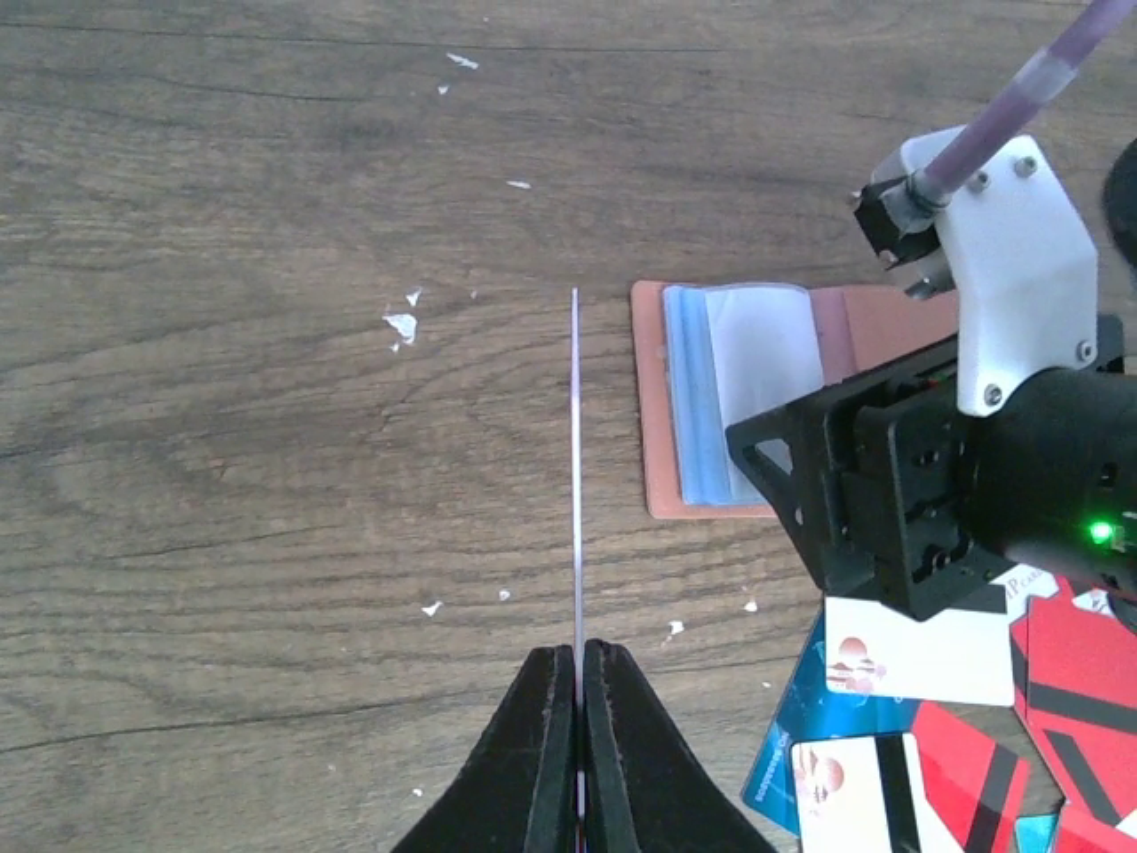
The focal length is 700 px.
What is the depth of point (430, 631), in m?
0.255
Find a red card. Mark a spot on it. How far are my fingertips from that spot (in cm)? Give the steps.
Where the fingertips would meet: at (580, 686), depth ≈ 9.5 cm
Red card: at (972, 777), depth ≈ 27.8 cm
Ahead = object depth - fingertip depth = 27.8 - 9.5 = 18.3 cm
Right of the fingertips ≈ 16.0 cm
Down from the fingertips ≈ 10.5 cm
Distance = √(ahead² + right² + down²) = √(18.3² + 16.0² + 10.5²) = 26.5 cm
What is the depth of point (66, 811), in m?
0.219
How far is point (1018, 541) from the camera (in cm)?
18.3
